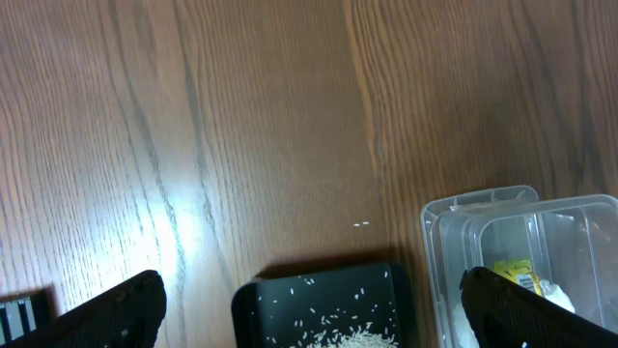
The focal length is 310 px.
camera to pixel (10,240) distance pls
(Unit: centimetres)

About 34.9 cm.

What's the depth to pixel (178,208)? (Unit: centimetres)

About 35.7 cm.

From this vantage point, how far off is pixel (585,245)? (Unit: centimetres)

About 37.2 cm.

